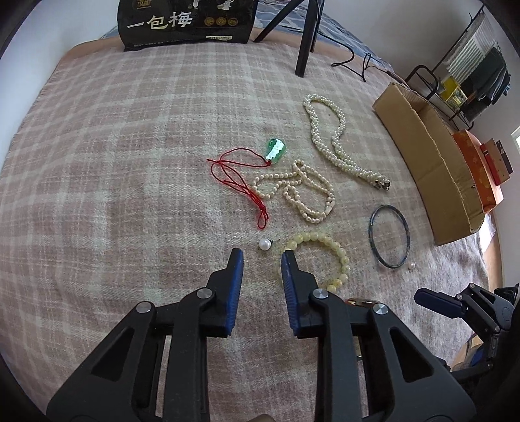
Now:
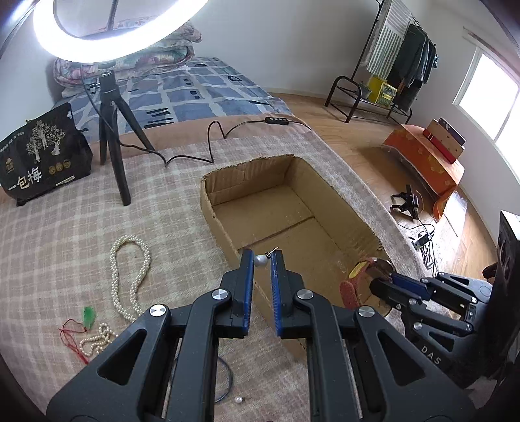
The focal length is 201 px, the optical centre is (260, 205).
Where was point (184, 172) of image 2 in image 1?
[348, 77]
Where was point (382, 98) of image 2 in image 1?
[452, 100]
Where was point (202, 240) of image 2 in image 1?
[378, 126]
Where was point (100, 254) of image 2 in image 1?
[287, 99]
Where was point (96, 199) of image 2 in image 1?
[265, 61]
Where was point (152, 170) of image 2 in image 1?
[320, 63]
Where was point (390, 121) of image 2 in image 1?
[451, 124]
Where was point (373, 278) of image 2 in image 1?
moved
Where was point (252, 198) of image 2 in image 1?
hidden
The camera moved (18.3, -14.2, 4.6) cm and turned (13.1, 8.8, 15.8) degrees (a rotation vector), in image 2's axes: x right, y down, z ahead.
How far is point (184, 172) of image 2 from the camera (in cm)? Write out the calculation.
In image 1: (348, 77)
Lens distortion: too large to triangulate
Depth by eye ≈ 32.1 cm
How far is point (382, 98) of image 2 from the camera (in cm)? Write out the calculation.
In image 1: (452, 100)
Lens distortion: too large to triangulate
Depth by eye ≈ 158.0 cm
